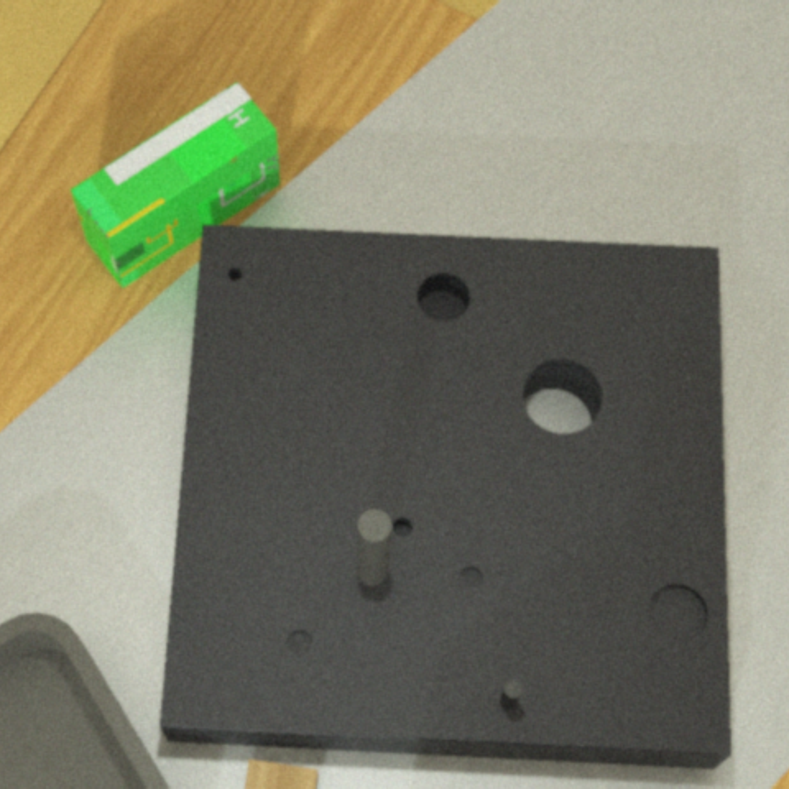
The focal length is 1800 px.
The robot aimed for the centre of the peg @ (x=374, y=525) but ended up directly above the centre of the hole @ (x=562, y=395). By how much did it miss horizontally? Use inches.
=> 4.2
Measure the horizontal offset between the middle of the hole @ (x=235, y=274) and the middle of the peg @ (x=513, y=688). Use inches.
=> 8.3
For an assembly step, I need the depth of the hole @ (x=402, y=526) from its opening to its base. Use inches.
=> 0.4
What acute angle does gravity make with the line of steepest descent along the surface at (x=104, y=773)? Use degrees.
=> 90
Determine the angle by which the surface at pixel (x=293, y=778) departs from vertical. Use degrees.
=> 90
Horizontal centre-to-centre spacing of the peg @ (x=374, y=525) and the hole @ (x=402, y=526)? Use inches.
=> 0.9
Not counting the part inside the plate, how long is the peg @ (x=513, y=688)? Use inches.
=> 1.0
